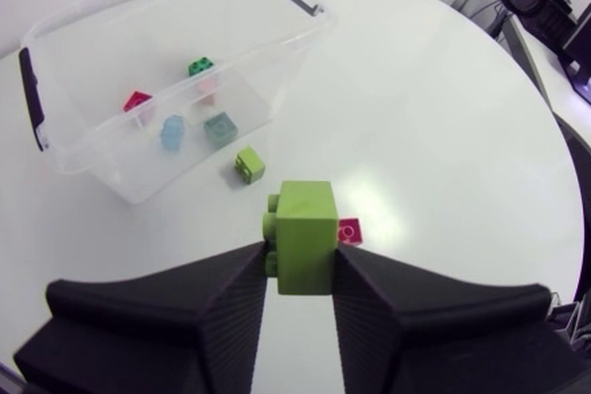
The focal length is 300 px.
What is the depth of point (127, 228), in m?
0.31
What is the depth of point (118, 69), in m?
0.31
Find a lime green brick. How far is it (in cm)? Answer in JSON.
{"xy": [304, 233], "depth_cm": 9.4}
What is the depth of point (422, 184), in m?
0.42
